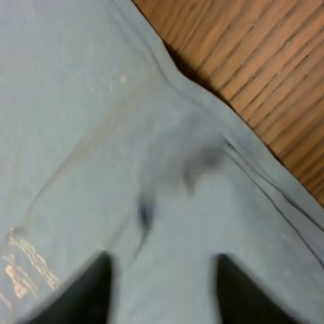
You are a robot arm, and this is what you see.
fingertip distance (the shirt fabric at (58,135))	17.7 centimeters
